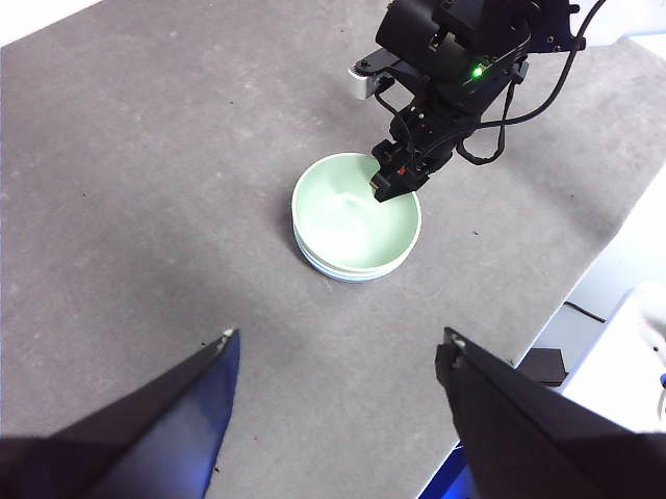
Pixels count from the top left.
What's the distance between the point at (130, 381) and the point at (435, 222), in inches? Looks like 15.3 in.
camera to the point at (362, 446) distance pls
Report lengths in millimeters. 462 mm or so.
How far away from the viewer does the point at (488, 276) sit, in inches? Close to 22.4 in.
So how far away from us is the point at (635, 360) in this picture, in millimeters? Close to 526 mm.
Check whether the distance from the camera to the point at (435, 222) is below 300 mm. nope
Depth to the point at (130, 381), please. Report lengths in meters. Around 0.470 m.
